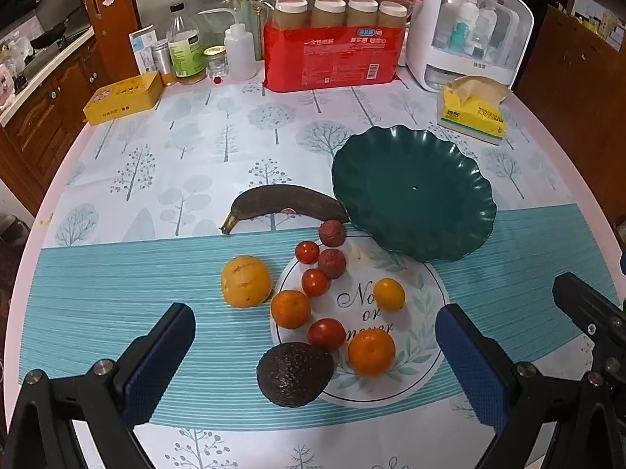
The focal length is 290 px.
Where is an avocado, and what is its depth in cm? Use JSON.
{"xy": [293, 374], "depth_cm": 21.7}
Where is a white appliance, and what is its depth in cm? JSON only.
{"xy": [471, 0], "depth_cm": 43.4}
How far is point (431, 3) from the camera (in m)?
0.40
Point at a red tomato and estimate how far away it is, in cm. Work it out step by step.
Location: (325, 333)
Edge pixels: (309, 327), (345, 339)
Size in pixels = √((345 − 309)² + (339 − 327)²) = 38 px
Real size ≈ 3.6 cm
Depth = focal length × real size ÷ size in pixels = 290 × 3.6 ÷ 38 = 27.5 cm
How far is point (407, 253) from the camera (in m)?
0.31
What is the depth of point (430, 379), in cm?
25.6
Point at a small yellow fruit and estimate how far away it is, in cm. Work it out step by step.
Location: (246, 278)
Edge pixels: (246, 255), (246, 307)
Size in pixels = 307 − 255 = 52 px
Real size ≈ 5.1 cm
Depth = focal length × real size ÷ size in pixels = 290 × 5.1 ÷ 52 = 28.4 cm
